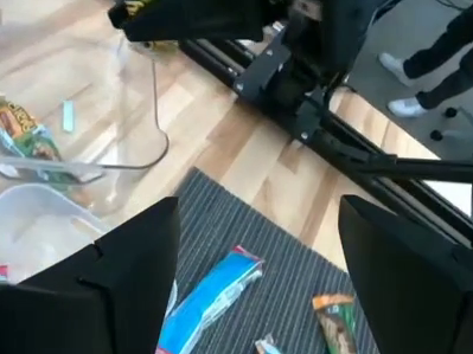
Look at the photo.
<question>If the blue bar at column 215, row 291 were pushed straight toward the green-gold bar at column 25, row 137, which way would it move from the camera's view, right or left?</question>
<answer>Left.</answer>
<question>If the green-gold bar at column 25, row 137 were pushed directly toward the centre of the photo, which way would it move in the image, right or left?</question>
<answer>Right.</answer>
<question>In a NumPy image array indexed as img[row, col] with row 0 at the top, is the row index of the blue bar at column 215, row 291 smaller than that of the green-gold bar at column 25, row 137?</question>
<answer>No.</answer>
